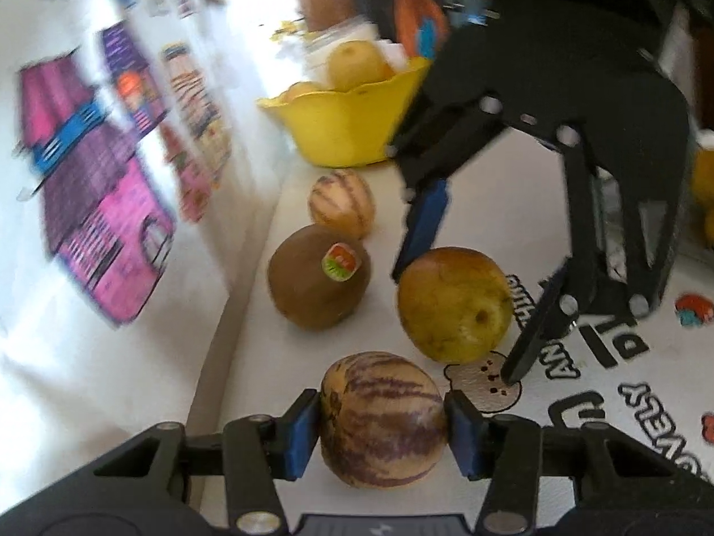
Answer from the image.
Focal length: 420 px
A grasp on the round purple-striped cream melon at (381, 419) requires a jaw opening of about 4.2 cm.
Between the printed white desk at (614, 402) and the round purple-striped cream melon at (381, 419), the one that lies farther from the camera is the printed white desk.
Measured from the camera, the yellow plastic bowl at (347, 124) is 38.8 cm away.
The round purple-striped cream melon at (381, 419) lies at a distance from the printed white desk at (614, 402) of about 10.3 cm.
